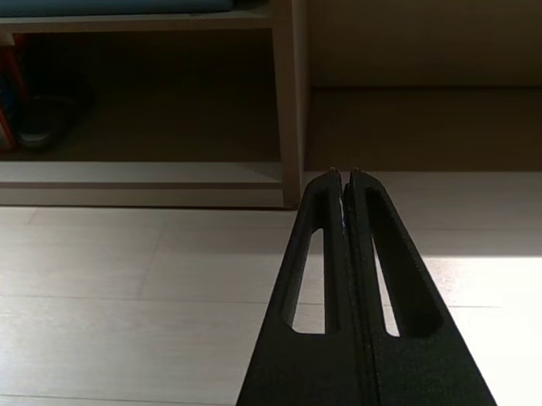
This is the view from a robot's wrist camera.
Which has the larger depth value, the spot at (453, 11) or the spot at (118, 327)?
the spot at (453, 11)
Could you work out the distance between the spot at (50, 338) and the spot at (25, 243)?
266 millimeters
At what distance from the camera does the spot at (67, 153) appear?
1178 millimeters
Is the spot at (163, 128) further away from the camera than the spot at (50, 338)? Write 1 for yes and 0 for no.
1
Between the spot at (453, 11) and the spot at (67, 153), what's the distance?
1020 millimeters
